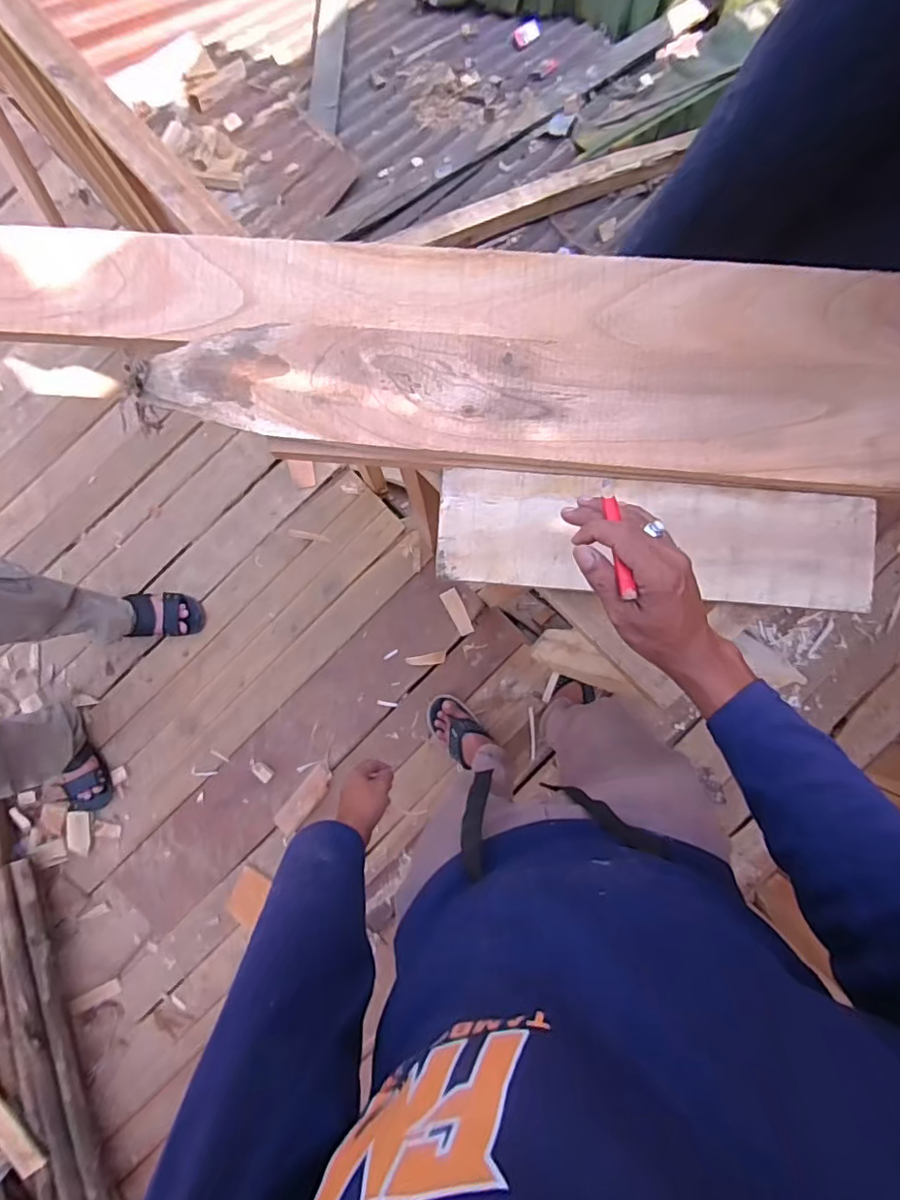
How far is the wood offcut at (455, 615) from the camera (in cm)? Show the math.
Edges: (446, 590), (469, 634)
Physical span ≈ 12.4 cm
Span in pixels = √((469 - 446)² + (634 - 590)²) = 50 px
Focal length ≈ 550 px
Depth = focal length · physical span / span in pixels = 550 · 12.4 / 50 = 136.4 cm
